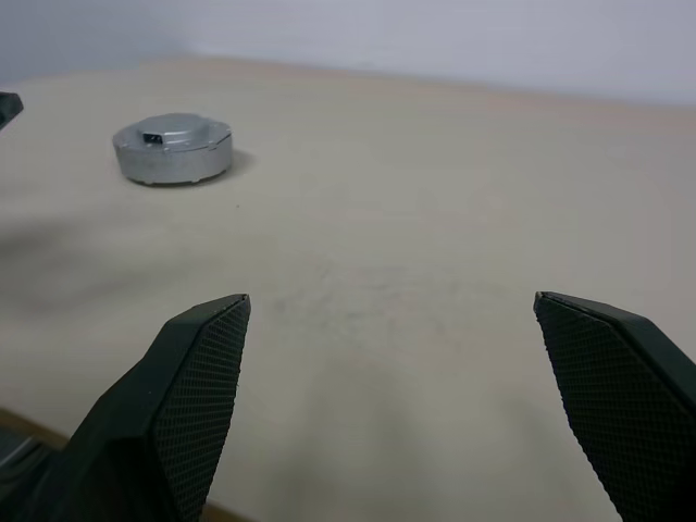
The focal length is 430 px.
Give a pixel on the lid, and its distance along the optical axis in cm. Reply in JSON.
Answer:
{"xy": [173, 132], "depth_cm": 33.8}

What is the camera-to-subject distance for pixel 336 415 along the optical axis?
16.2cm

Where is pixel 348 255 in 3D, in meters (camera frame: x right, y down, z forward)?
(0.003, -0.005, 0.255)

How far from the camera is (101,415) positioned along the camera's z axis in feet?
0.20

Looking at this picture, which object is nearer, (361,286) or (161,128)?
(361,286)

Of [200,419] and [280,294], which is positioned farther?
[280,294]

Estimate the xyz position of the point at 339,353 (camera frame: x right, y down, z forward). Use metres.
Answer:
(-0.002, 0.040, 0.190)

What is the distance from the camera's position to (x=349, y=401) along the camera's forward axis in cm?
16.7

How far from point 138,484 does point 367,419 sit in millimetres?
112

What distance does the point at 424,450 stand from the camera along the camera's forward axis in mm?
149

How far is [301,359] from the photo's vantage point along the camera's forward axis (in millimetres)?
187

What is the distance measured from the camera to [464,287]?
0.23 meters

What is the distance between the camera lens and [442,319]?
20.9 centimetres

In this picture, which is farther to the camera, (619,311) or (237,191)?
(237,191)

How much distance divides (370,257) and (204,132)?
0.19 meters

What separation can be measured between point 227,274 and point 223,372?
0.510 feet

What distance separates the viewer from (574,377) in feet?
0.29

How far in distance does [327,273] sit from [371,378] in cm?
7.7
